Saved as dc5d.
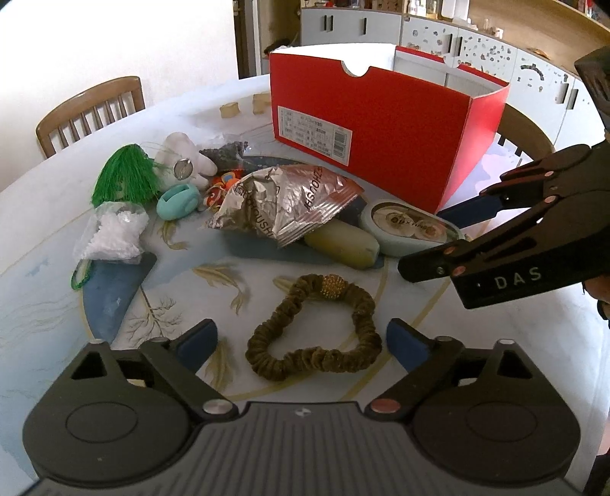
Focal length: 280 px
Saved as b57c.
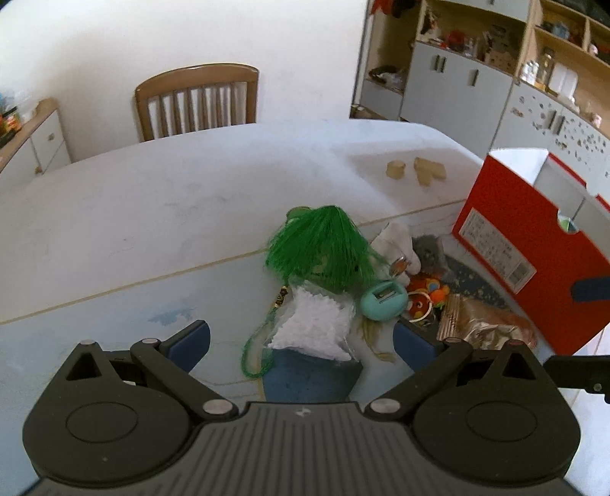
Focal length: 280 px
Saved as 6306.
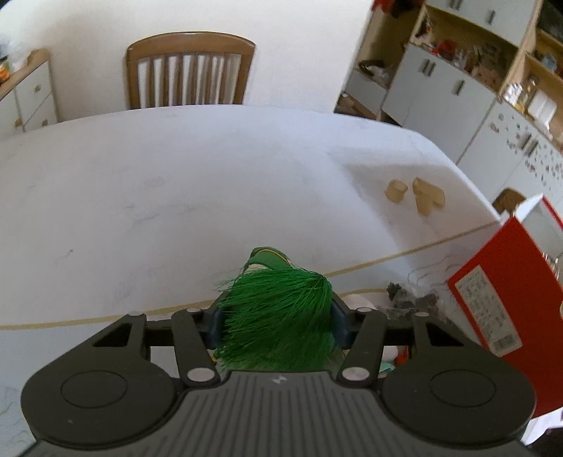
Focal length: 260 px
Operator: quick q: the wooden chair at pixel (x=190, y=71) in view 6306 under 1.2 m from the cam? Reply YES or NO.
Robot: YES
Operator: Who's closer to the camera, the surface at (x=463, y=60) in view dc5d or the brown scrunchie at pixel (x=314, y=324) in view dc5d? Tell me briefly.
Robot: The brown scrunchie at pixel (x=314, y=324) in view dc5d is closer to the camera.
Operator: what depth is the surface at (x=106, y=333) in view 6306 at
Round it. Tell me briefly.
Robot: Somewhere near 0.07 m.
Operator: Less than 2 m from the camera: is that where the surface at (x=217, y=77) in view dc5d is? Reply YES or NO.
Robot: YES
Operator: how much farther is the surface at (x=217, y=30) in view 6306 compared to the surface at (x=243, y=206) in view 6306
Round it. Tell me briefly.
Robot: 0.44 m more distance.
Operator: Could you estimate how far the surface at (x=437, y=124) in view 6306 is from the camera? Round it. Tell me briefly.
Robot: About 1.70 m from the camera.
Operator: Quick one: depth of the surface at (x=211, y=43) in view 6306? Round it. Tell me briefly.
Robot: I'd estimate 0.67 m.
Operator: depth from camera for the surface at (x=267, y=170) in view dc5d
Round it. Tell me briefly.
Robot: It's 0.18 m away.
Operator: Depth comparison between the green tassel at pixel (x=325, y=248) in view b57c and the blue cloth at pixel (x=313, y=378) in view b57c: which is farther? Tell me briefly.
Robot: The green tassel is more distant.
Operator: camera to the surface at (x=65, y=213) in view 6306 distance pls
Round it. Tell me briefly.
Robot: I'd estimate 0.18 m.
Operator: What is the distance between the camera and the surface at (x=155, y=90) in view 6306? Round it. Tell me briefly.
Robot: Looks like 0.79 m.
